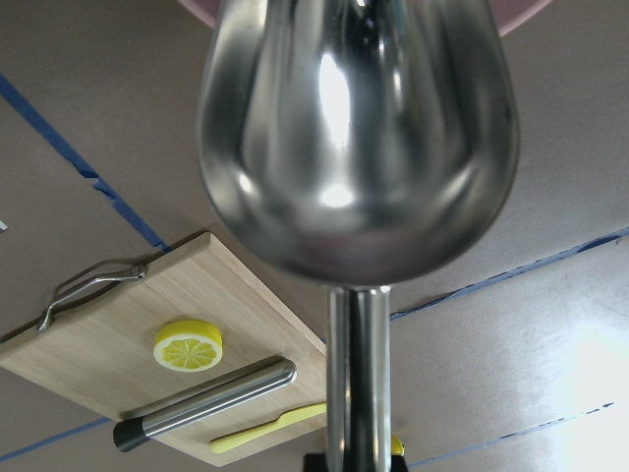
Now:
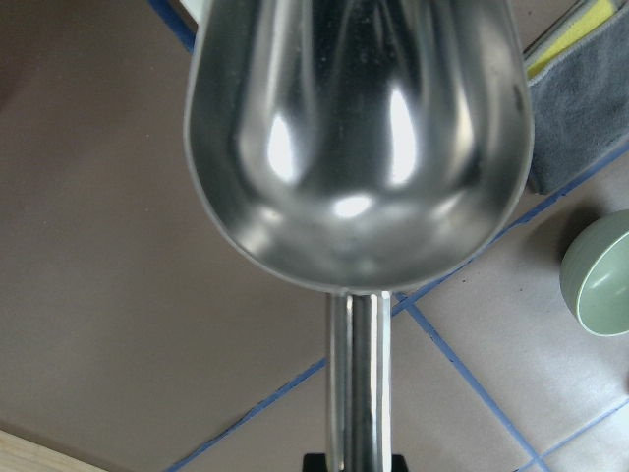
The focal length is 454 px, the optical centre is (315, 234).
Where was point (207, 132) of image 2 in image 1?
moved
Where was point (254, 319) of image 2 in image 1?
[525, 197]
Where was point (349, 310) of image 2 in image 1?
moved
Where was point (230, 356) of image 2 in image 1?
hidden
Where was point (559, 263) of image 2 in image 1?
out of view
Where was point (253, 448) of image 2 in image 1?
[431, 329]
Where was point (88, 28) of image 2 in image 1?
out of view
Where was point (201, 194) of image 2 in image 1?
moved
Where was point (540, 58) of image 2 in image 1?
out of view
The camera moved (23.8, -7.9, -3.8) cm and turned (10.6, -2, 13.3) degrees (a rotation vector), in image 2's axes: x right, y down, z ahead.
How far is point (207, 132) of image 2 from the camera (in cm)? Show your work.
Same point in image 1: it moved, so can't triangulate
Depth: about 13.9 cm
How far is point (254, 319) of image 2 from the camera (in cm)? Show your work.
Same point in image 1: (525, 197)
Lens distortion: small
Without the rotation = (525, 197) rotated by (-10.6, 2, -13.3) degrees = (538, 231)
Shift in x = 538 - 254 = 284 px
Pixels from centre = 538 - 315 = 223 px
Depth = (focal length * move right - pixels from centre * move ahead) / shift = (454 * 23.8 - 223 * (-3.8)) / 284 = (10805.2 - (-847.4)) / 284 = 11652.6 / 284 = 41.0 cm
